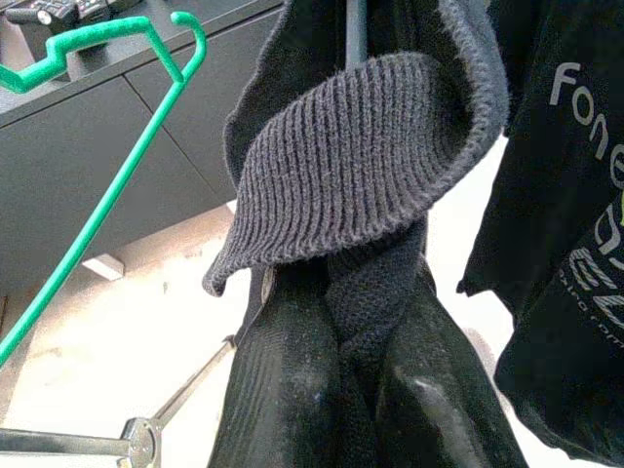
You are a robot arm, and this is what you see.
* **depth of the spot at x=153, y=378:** 89.7 cm
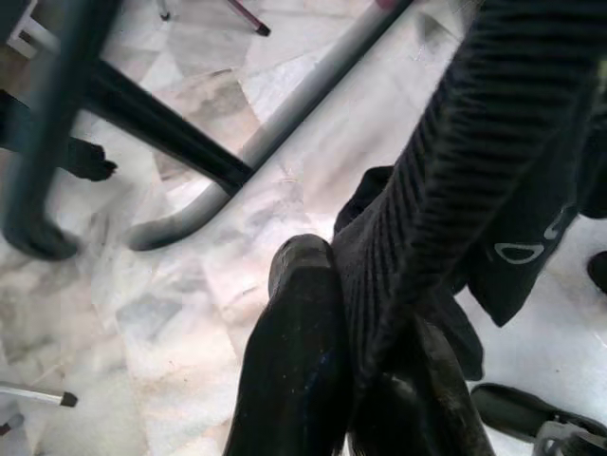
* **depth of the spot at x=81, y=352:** 92.2 cm
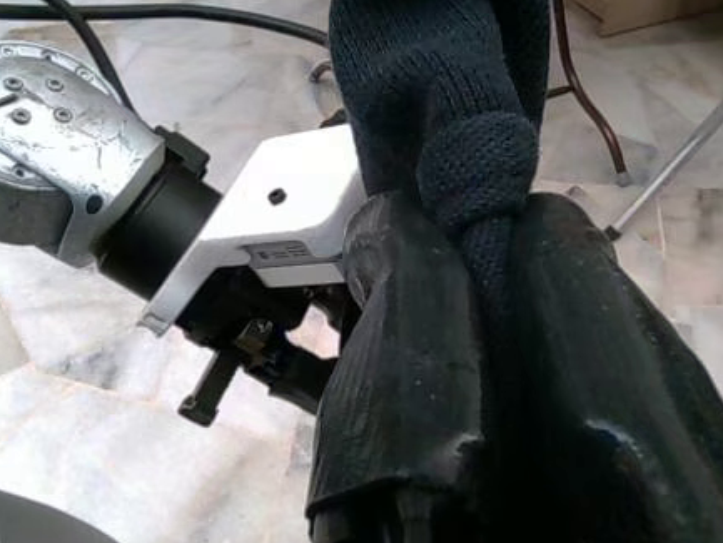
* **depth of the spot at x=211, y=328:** 22.2 cm
